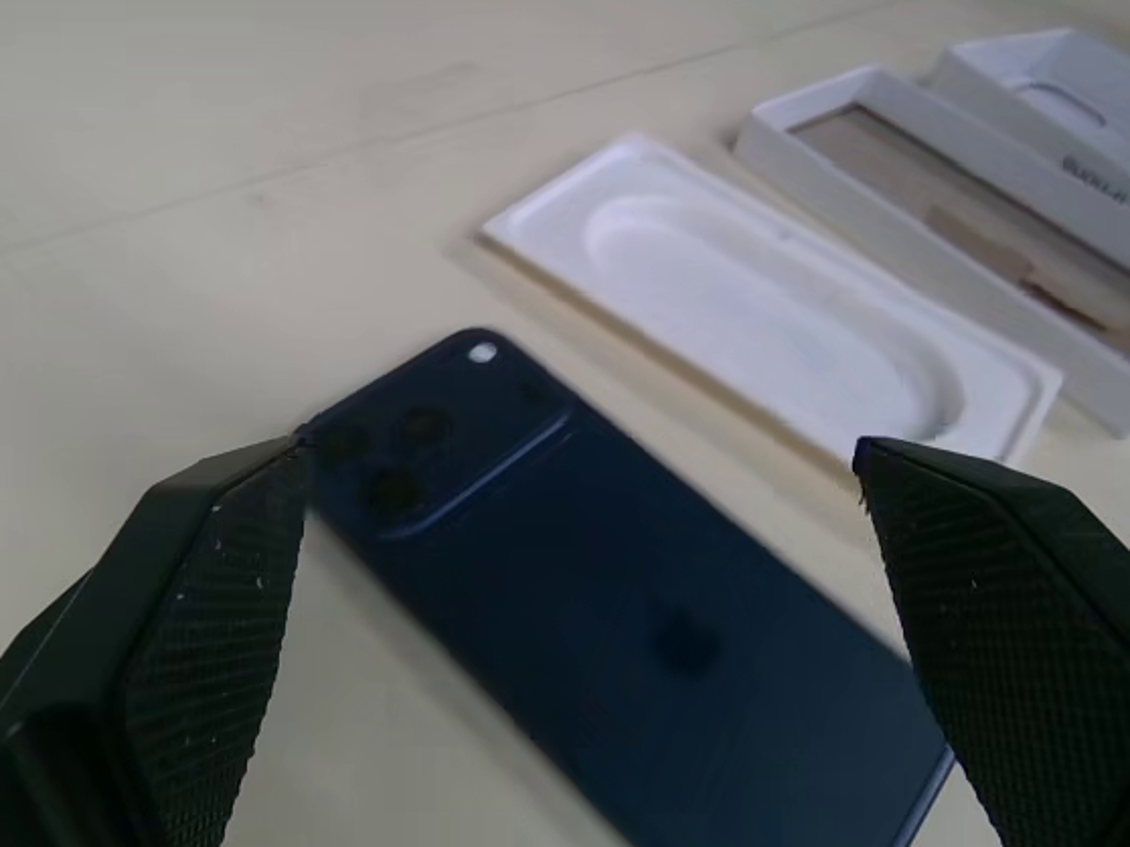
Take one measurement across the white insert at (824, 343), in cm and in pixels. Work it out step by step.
Physical size ≈ 17.1 cm
Opposite edges: (546, 186), (1018, 453)
Apparent size = √((1018 − 546)² + (453 − 186)²) = 542 px
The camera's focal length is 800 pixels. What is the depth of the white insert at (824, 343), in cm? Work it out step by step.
Distance = focal length × physical size / apparent size = 800 × 17.1 / 542 = 25.2 cm
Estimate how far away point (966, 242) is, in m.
0.301
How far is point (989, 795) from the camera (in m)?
0.075
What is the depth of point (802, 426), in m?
0.228
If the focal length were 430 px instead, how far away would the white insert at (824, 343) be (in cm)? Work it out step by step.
Distance = focal length × physical size / apparent size = 430 × 17.1 / 542 = 13.6 cm
